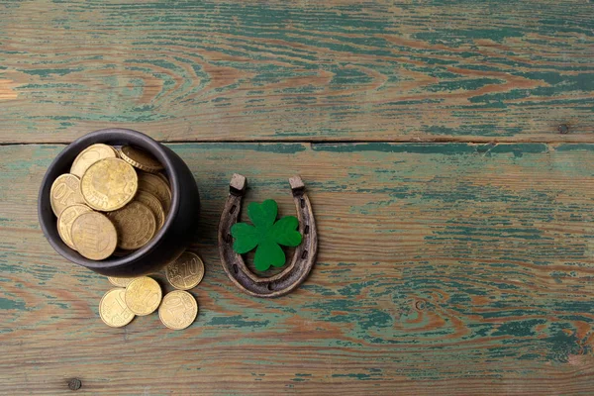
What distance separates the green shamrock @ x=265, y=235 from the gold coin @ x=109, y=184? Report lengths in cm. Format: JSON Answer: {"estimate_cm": 8.2}
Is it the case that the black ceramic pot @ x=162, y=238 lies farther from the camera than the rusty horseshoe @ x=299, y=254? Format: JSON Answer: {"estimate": false}
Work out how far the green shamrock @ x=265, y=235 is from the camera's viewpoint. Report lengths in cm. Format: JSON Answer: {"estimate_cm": 36.2}
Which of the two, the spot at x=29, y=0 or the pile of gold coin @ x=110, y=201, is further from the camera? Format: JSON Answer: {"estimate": "spot at x=29, y=0"}
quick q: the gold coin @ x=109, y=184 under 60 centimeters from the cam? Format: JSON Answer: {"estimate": true}
